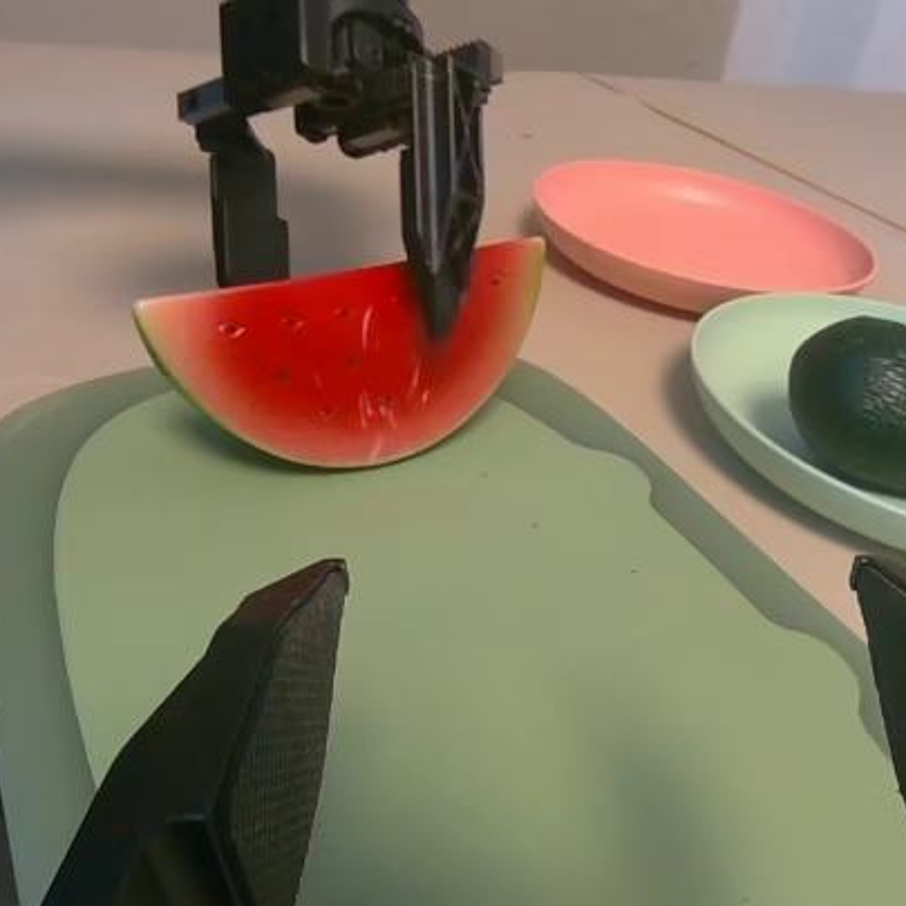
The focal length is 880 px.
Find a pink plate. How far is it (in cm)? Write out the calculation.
Pixel: (687, 240)
Endpoints: (539, 209), (871, 276)
Size in pixels = sqrt((871 - 539)^2 + (276 - 209)^2) = 339 px
True size: about 18.3 cm
Depth = focal length * true size / size in pixels = 880 * 18.3 / 339 = 47.5 cm
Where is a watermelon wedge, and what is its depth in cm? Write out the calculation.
Pixel: (321, 370)
Endpoints: (337, 274), (368, 464)
Size in pixels = sqrt((368 - 337)^2 + (464 - 274)^2) = 193 px
True size: about 6.1 cm
Depth = focal length * true size / size in pixels = 880 * 6.1 / 193 = 27.8 cm
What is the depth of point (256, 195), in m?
0.315
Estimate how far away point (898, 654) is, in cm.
11.4
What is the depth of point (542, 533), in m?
0.284
